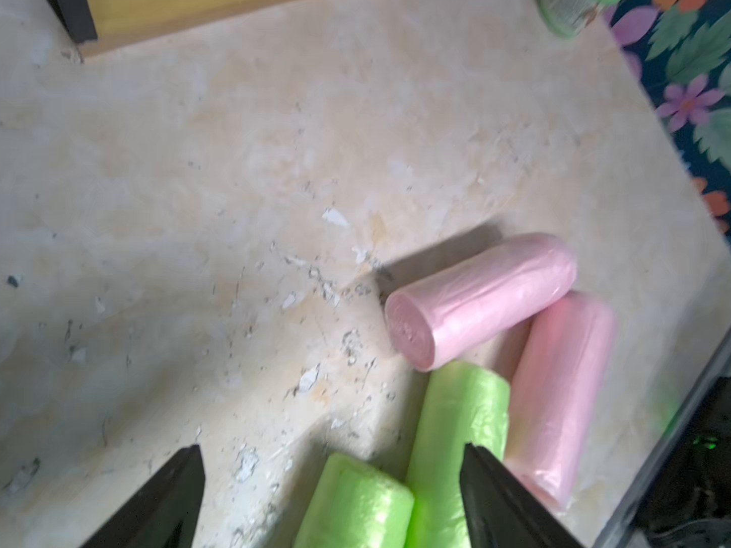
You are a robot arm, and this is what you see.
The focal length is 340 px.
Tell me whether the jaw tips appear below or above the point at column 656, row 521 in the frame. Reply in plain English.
In the frame, the jaw tips are above the point at column 656, row 521.

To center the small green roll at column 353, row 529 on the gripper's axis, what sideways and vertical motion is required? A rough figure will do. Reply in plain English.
I'd say 7 millimeters right and 86 millimeters down.

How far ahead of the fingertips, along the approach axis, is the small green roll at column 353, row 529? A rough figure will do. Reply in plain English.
29 millimeters more.

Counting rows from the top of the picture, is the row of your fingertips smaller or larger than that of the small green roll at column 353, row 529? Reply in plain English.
The row number is smaller for the fingertips.

